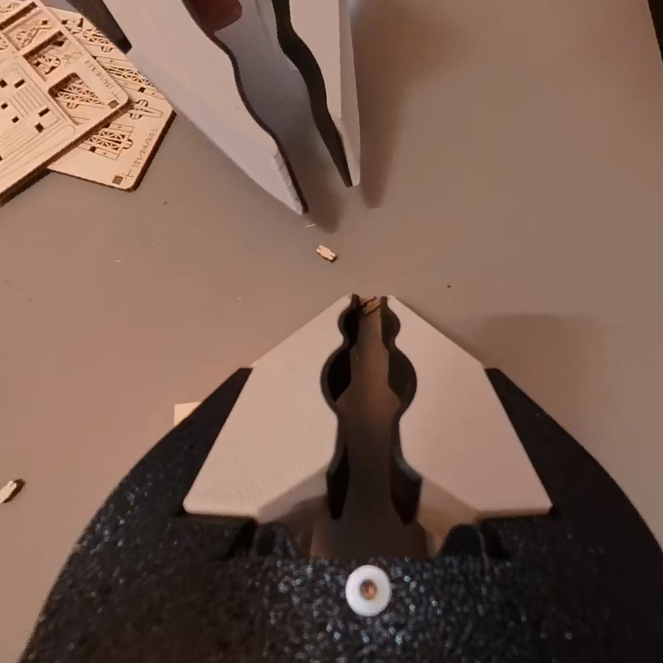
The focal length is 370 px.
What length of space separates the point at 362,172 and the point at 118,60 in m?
0.14

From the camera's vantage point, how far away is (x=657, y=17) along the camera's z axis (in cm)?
20.6

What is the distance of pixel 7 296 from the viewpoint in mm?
178

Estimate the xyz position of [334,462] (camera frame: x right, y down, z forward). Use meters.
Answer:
(0.001, 0.025, 0.071)

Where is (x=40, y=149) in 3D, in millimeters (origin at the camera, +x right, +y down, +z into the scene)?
(-134, -85, 191)

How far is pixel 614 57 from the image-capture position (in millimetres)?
168

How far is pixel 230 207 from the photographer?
17.6 cm

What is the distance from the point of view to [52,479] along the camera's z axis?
6.05 inches

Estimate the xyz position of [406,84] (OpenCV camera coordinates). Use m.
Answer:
(0.038, -0.122, 0.181)

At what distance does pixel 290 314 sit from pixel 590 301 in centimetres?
12.5

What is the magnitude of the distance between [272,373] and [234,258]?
87 mm

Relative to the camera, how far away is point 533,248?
0.15 m

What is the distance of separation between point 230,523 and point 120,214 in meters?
0.17

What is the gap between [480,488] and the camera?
0.06 metres

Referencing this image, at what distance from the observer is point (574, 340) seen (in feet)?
0.45

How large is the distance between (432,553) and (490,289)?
0.10 metres

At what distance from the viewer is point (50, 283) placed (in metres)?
0.18

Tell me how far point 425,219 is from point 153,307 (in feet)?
0.41
